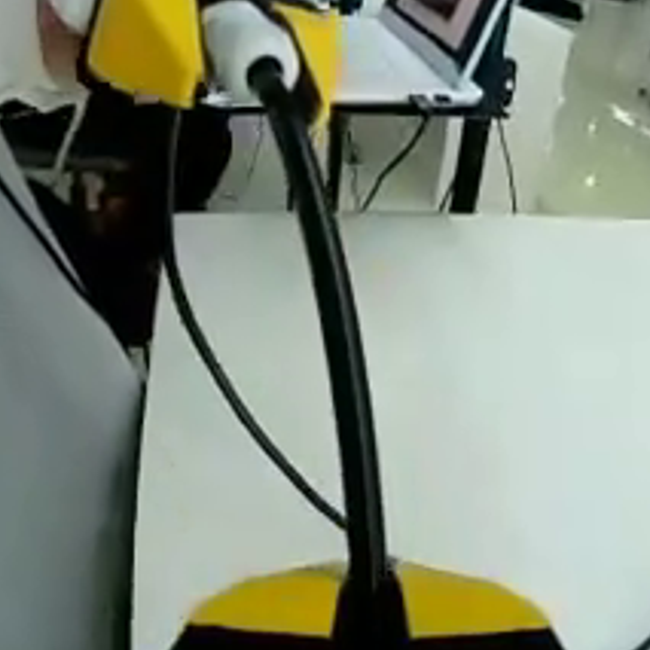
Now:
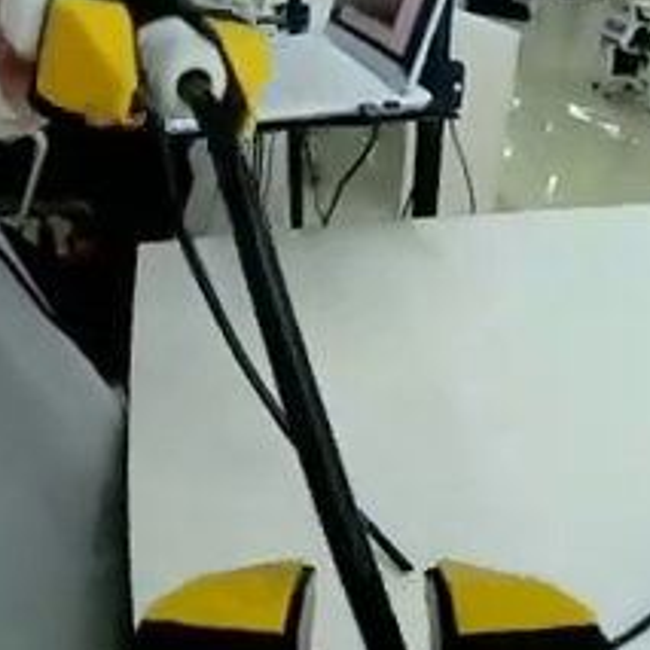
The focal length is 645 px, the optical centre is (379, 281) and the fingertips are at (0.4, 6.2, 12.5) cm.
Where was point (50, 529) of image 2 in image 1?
[58, 497]
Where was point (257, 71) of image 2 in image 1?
[330, 64]
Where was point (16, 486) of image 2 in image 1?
[30, 457]
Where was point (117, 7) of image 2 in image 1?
out of view
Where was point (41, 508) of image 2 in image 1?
[52, 477]
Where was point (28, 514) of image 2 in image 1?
[40, 484]
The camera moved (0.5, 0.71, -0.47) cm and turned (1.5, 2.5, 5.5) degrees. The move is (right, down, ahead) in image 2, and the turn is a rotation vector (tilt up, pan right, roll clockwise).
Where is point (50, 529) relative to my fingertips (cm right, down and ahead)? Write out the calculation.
Match in image 1: (58, 497)
Lens distortion: too large to triangulate
Depth by eye: about 30.1 cm
Right of the camera: about -18.0 cm
Down from the camera: about 13.6 cm
Offset = (right, down, depth) - fingertips = (-18.0, 13.6, 30.1) - (0.4, 6.2, 12.5) = (-18.4, 7.4, 17.6) cm
Is that point where the fingertips would close? no
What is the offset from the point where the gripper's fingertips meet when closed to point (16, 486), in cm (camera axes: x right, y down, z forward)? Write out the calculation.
Match in image 1: (30, 457)
Lens distortion: too large to triangulate
Depth by eye: about 29.1 cm
Right of the camera: about -19.3 cm
Down from the camera: about 10.9 cm
Offset = (right, down, depth) - fingertips = (-19.3, 10.9, 29.1) - (0.4, 6.2, 12.5) = (-19.7, 4.7, 16.6) cm
Is that point where the fingertips would close? no
